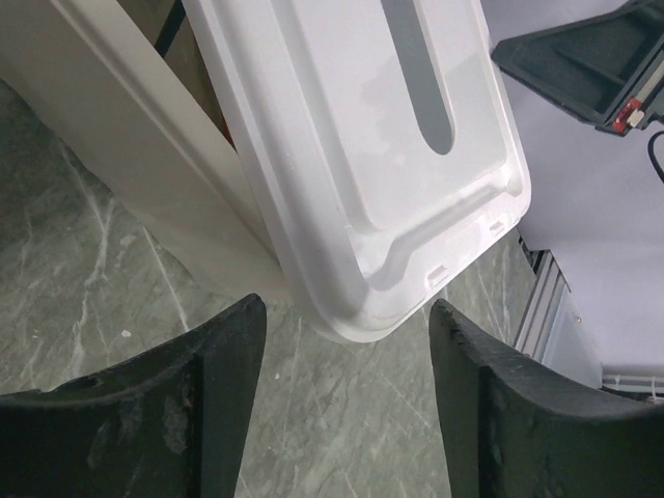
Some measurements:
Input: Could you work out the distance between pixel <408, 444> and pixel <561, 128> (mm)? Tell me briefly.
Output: Looks like 419 millimetres.
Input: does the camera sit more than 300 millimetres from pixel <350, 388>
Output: yes
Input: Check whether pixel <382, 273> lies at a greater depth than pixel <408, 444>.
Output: no
